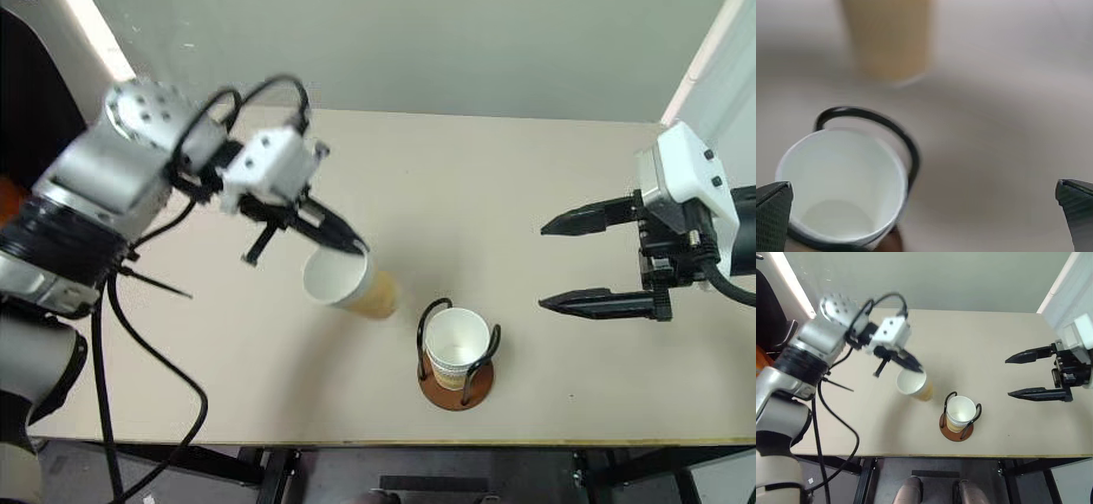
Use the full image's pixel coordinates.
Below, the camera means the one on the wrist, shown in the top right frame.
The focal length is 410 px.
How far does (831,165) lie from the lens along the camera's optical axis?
0.259 metres

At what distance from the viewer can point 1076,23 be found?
55.2 cm

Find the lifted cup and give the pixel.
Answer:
(882, 9)

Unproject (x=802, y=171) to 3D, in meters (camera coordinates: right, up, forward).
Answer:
(-0.075, -0.028, 0.249)

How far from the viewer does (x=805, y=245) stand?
0.202 metres

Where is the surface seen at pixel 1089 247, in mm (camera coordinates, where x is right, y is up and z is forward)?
(35, -26, 89)

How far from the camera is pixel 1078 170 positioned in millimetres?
405

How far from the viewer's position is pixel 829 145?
0.248m

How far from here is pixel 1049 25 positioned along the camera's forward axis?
0.539 meters

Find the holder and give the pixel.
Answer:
(889, 124)

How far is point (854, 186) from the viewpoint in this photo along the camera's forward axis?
0.271 meters

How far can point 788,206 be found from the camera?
9.8 cm
